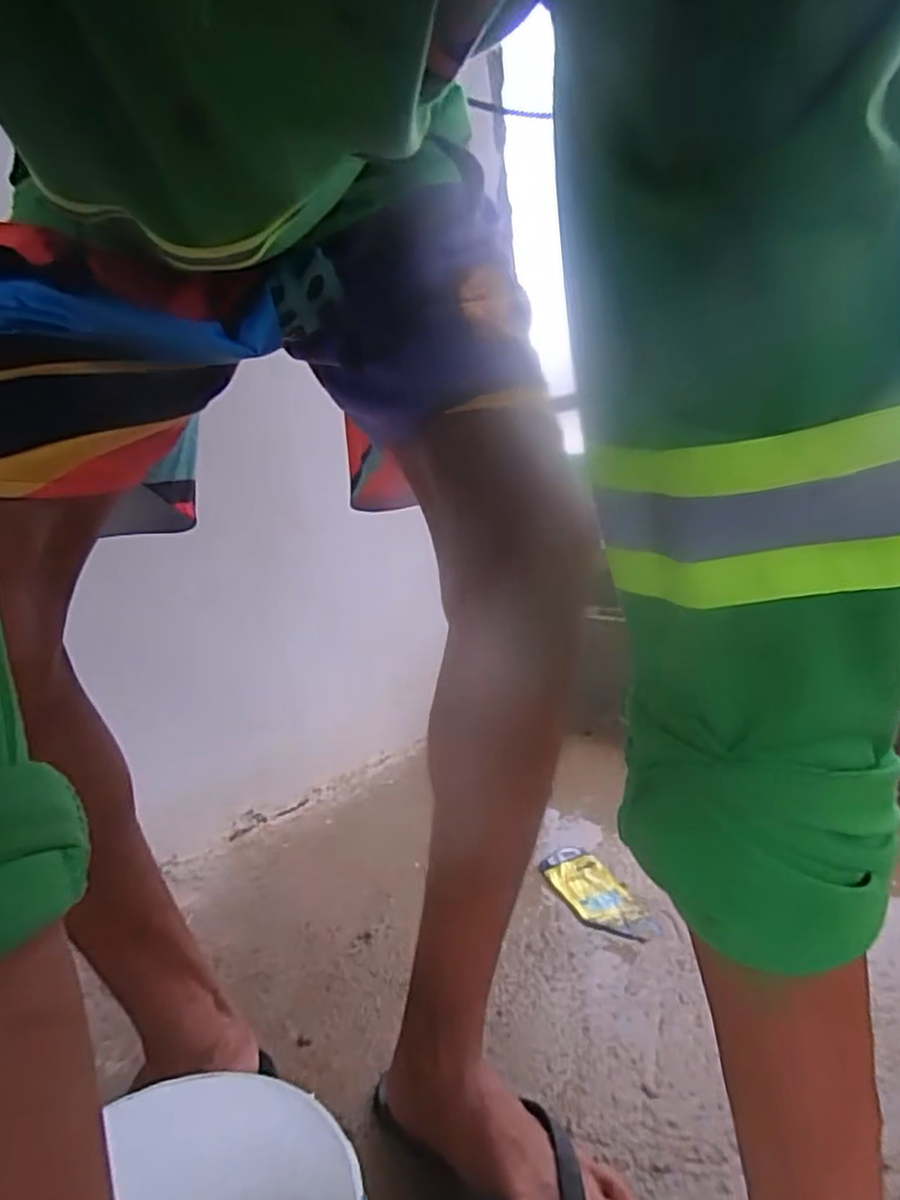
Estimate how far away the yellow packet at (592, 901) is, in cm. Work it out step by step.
Endpoints: (553, 853), (641, 942)
Physical size ≈ 14.5 cm
Size in pixels = √((641 - 553)² + (942 - 853)²) = 125 px
Focal length ≈ 700 px
Distance from the camera = focal length · physical size / size in pixels = 700 · 14.5 / 125 = 81.2 cm
